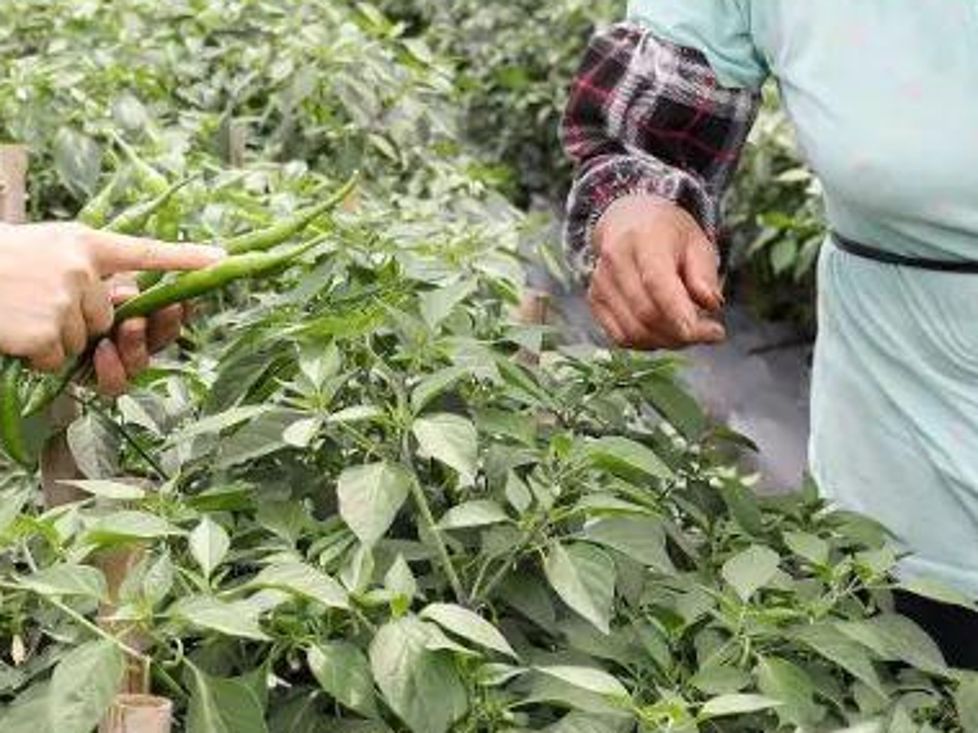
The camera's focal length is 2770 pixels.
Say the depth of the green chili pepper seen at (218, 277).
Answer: 143.6 centimeters
